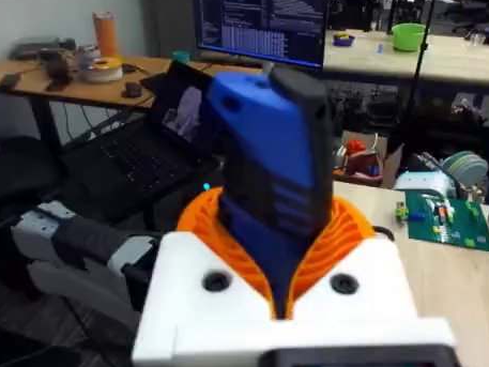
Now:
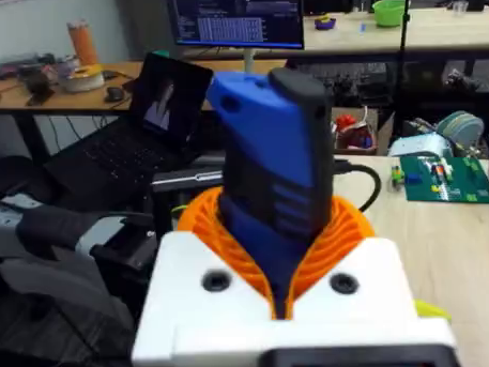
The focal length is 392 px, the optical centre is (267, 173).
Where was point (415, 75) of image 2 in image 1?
[426, 101]
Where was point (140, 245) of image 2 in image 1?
hidden
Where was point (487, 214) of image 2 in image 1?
[483, 261]
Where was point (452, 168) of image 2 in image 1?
[454, 210]
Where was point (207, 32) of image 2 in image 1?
[229, 40]
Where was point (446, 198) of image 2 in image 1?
[446, 240]
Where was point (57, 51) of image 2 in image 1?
[78, 39]
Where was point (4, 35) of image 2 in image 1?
[28, 16]
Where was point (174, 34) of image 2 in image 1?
[197, 38]
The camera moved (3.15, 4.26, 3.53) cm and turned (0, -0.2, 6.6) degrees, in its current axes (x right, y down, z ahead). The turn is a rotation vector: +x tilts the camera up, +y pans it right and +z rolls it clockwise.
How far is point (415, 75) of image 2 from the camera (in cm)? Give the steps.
In image 1: (426, 101)
Lens distortion: small
Corrected for the turn = (426, 101) rotated by (0, 0.2, -6.6) degrees = (418, 83)
Shift in y = 83 - 75 = 8 px, too small to triangulate
Depth by eye ≈ 239.1 cm
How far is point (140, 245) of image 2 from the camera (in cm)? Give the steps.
In image 1: hidden, so can't triangulate
Depth by eye ≈ 37.9 cm
